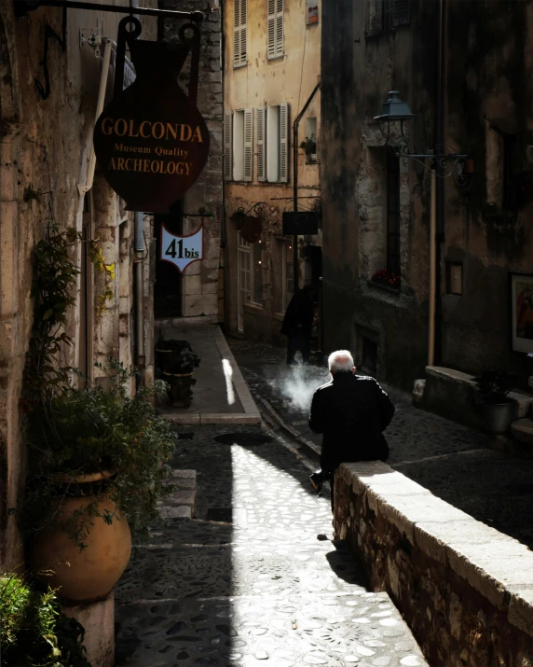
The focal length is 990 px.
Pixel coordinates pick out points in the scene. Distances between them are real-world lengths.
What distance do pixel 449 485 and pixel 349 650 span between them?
493 centimetres

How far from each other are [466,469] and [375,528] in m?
4.41

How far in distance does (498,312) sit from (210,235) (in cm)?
1184

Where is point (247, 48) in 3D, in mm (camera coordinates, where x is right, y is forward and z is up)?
(-467, 24297, 6943)

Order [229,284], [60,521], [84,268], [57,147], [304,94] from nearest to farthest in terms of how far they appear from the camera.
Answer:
[60,521]
[57,147]
[84,268]
[304,94]
[229,284]

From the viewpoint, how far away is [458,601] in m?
4.07

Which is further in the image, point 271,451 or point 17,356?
point 271,451

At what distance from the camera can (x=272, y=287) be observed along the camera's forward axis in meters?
23.3

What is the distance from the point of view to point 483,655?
3789mm

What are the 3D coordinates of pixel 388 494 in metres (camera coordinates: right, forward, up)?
(0.68, 5.55, -0.90)

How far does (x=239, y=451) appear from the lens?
36.8 ft

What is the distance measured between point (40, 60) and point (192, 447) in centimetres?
716

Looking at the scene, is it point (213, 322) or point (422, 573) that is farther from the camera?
point (213, 322)

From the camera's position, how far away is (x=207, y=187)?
72.3ft

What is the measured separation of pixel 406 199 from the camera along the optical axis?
14.1 metres

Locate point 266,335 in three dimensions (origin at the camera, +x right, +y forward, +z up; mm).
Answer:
(11, 23766, -45)

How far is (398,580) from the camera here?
504cm

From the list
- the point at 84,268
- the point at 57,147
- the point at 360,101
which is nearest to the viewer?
the point at 57,147

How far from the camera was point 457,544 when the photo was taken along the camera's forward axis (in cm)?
421

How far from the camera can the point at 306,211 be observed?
1950 cm

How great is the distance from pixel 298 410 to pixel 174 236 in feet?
12.8

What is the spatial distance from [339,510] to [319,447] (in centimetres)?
443

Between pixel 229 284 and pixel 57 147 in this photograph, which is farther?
pixel 229 284
